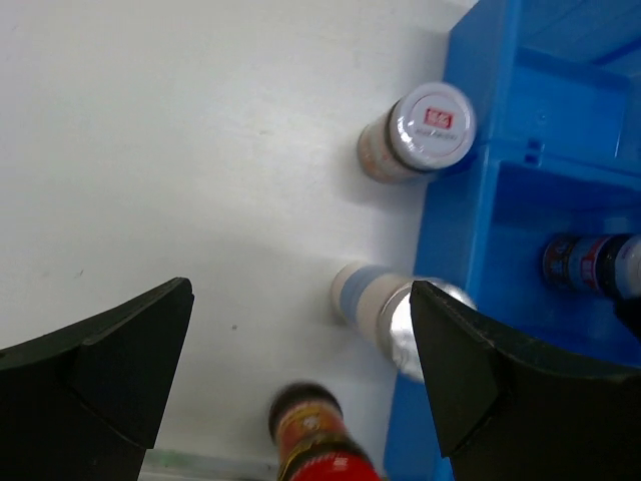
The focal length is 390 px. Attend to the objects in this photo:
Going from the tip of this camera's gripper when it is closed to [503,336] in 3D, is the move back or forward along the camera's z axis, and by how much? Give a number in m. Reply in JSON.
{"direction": "back", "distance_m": 0.060}

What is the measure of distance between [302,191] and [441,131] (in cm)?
13.1

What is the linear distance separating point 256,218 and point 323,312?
104 millimetres

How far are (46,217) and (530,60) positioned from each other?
18.52 inches

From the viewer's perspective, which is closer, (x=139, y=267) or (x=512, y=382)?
(x=512, y=382)

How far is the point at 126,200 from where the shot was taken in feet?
1.086

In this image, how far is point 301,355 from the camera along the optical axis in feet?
1.185

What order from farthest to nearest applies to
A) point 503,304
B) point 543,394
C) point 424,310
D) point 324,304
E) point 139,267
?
point 503,304, point 324,304, point 139,267, point 424,310, point 543,394

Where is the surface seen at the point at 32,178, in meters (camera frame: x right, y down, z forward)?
(-0.229, -0.053, 0.318)

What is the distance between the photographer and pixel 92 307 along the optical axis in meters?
0.330

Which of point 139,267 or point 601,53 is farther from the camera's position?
point 601,53

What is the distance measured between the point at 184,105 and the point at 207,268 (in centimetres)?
14.1

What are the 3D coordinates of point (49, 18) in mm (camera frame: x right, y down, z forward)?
(-214, -183, 316)

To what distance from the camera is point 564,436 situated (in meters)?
0.059

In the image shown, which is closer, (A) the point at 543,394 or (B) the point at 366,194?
(A) the point at 543,394

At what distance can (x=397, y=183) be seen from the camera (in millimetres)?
371

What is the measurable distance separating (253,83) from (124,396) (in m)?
0.304

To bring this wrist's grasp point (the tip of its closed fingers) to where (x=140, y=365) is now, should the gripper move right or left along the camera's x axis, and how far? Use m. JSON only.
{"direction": "left", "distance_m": 0.042}

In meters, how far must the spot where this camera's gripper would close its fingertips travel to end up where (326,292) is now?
0.216

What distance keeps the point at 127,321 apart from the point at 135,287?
10.10 inches

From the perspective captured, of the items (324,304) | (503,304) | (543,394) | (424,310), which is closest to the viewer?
(543,394)

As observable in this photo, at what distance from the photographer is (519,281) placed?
39.4 cm

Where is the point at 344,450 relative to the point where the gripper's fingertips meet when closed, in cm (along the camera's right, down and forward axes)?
(2.5, 11.2, 9.5)

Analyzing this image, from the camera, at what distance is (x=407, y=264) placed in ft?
1.231

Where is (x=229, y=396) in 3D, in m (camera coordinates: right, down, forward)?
(-0.075, 0.136, 0.352)

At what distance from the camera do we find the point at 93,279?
32.9 cm

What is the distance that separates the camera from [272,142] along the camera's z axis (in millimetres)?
350
